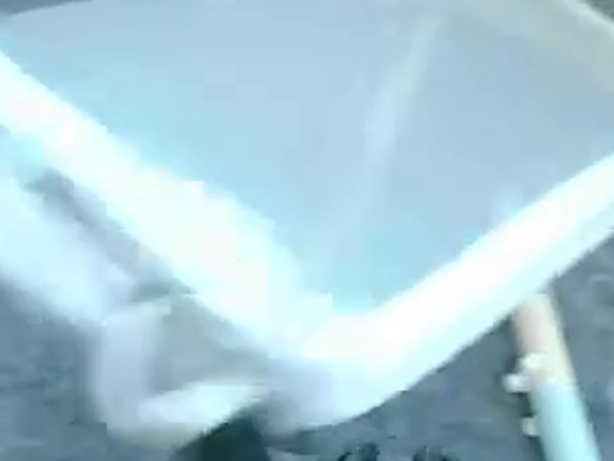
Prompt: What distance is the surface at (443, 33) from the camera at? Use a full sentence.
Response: The estimated depth of the surface at (443, 33) from the camera is 329 mm.

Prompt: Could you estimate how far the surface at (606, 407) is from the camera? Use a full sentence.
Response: The scene depth at the surface at (606, 407) is 227 mm.

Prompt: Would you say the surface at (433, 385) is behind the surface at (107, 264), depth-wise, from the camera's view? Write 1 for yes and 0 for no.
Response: 1

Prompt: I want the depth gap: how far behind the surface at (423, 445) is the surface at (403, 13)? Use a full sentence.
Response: From the camera, the surface at (403, 13) is more distant than the surface at (423, 445) by 113 mm.

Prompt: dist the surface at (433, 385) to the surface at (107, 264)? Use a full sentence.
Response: Between the surface at (433, 385) and the surface at (107, 264), the distance is 91 mm.

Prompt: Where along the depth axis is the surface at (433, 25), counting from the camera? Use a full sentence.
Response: Along the camera's viewing axis, the surface at (433, 25) is 332 mm out.

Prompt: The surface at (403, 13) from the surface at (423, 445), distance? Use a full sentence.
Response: In the real scene, the surface at (403, 13) and the surface at (423, 445) are separated by 175 mm, point to point.

